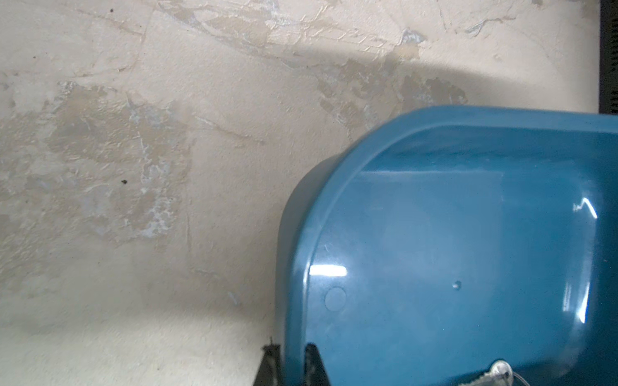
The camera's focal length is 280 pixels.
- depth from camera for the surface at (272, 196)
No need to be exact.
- 0.17 m or so.
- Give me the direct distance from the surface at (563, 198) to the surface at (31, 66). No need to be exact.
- ~0.32 m
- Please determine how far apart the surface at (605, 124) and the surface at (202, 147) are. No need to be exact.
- Close to 0.18 m.
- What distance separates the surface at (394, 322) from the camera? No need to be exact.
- Roughly 0.16 m.
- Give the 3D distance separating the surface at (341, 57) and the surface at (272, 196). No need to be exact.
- approx 0.11 m
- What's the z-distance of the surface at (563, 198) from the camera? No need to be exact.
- Maybe 0.19 m.
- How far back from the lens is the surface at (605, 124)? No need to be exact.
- It's roughly 0.11 m from the lens.
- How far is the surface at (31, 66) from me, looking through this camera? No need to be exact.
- Depth: 0.14 m.
